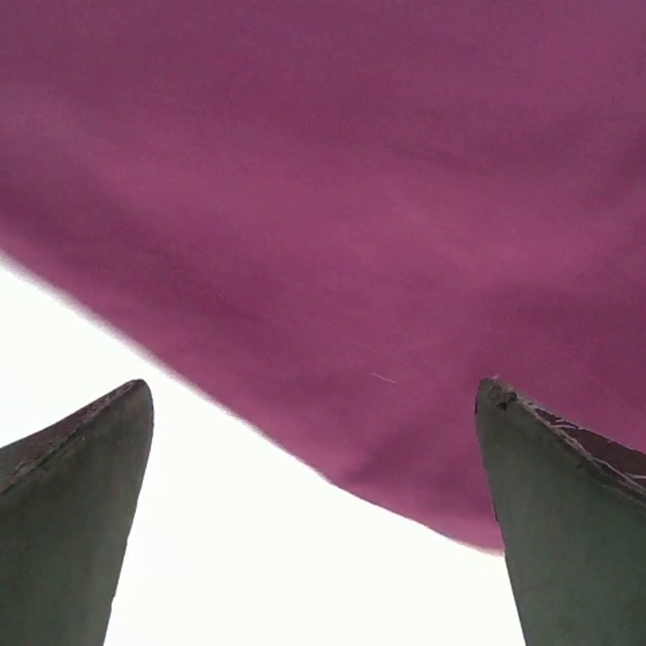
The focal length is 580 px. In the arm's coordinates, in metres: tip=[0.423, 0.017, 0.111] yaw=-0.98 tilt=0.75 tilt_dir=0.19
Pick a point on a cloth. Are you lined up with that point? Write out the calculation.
Cloth: pixel (381, 201)
Going straight down, the gripper lands at: (242, 332)
Error right in the picture ≈ 0.061 m
Error up in the picture ≈ 0.051 m
Picture right, in the arm's axes = (cos(yaw), sin(yaw)) = (cos(-0.98), sin(-0.98)) = (0.557, -0.830)
Picture up, in the arm's axes = (-sin(yaw), cos(yaw)) = (0.830, 0.557)
Move = error right * picture right + error up * picture up = 0.061 * (0.557, -0.830) + 0.051 * (0.830, 0.557) = (0.076, -0.022) m
Goal = tip + move = (0.423, 0.017) + (0.076, -0.022) = (0.499, -0.005) m
Length of the move = sqrt(0.076^2 + (-0.022)^2) = 0.079 m
Lined up (within 0.02 m)? 0.079 >= 0.02, so no
